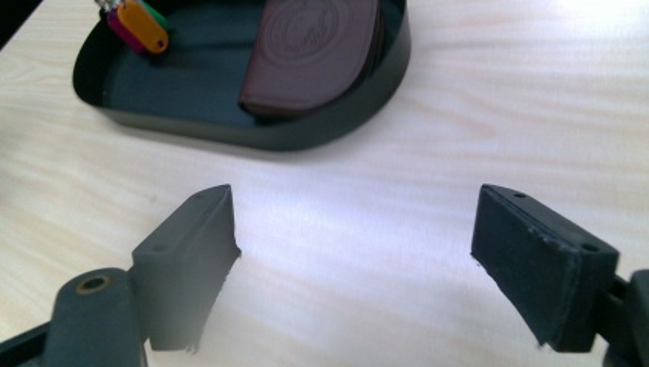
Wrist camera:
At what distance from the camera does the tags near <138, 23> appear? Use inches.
About 10.8 in.
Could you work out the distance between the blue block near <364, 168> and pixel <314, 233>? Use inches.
No blue block visible.
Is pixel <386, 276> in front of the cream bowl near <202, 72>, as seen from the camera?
Not in frame.
